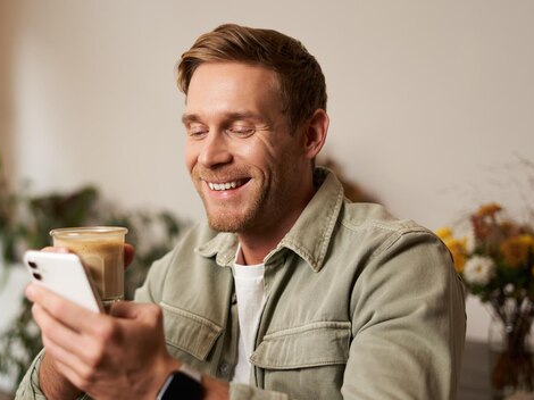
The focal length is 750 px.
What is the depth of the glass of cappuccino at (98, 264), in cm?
107.2
